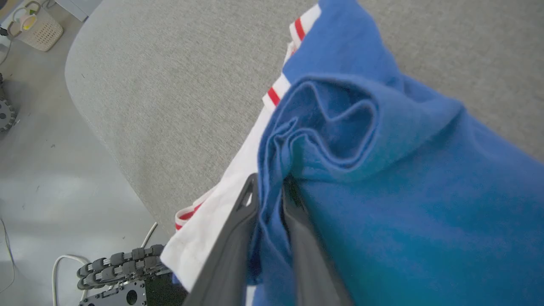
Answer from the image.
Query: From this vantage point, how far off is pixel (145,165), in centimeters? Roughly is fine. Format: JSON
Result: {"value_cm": 19}
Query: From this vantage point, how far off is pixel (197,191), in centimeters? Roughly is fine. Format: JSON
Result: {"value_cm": 16}
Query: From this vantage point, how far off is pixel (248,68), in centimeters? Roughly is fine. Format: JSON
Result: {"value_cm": 16}
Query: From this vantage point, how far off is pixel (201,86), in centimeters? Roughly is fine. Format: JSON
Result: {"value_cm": 18}
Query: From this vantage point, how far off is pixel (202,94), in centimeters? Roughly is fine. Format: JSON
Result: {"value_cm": 17}
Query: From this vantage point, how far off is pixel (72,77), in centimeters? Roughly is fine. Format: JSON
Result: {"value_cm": 29}
